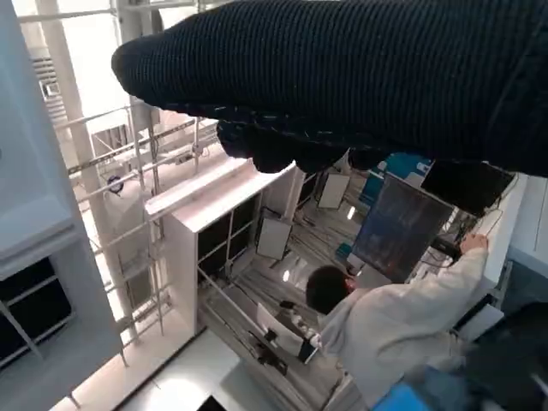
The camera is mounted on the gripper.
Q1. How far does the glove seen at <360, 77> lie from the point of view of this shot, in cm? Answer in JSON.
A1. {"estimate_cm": 6.1}

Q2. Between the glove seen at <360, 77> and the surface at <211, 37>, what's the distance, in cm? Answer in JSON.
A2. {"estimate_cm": 3.3}

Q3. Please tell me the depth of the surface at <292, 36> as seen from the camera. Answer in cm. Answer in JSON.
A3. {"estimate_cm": 6.3}

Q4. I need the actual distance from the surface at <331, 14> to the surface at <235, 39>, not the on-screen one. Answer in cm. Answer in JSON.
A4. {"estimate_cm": 2.0}

